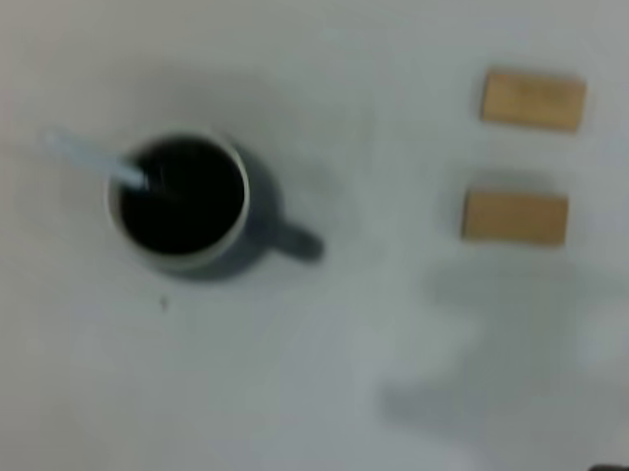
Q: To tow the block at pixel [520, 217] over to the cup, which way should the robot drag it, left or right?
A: Left.
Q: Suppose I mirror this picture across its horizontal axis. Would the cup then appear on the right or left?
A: Left.
